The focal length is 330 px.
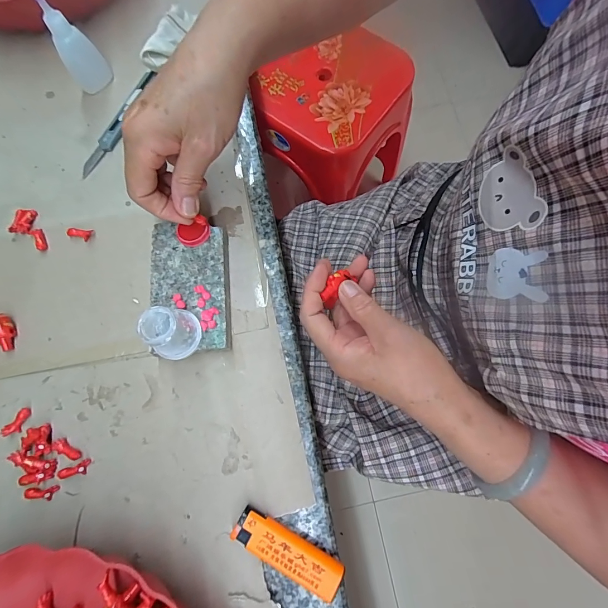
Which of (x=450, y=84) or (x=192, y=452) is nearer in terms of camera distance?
(x=192, y=452)

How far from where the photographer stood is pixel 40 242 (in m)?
0.295

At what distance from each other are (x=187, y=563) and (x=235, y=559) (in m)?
0.035

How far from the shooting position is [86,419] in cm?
26.5

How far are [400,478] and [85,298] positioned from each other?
32.2cm

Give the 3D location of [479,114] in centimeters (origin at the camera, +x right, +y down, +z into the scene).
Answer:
(70.4, -75.8, 133.6)

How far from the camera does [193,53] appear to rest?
0.644ft

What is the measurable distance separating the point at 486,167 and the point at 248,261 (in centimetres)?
19.3

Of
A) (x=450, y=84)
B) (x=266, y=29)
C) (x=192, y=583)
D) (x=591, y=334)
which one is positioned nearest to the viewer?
(x=591, y=334)

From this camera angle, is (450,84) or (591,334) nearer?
(591,334)

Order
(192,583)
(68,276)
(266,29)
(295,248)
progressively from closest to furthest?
(266,29), (192,583), (68,276), (295,248)

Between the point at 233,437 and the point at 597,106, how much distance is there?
0.291 meters

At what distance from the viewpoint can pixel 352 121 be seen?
2.055ft

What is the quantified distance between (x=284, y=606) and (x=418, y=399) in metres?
0.175

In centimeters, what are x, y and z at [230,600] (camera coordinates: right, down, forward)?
(-5.1, 20.4, 23.0)

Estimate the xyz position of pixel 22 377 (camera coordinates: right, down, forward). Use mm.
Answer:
(-229, 60, 272)

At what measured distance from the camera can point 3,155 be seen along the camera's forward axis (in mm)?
327

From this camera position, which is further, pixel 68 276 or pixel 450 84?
pixel 450 84

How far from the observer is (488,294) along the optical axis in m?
0.223

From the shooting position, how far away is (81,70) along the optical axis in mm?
322

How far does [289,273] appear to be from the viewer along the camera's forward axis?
41.3 cm

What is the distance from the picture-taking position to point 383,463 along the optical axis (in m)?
0.307

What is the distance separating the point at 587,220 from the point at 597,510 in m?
0.183
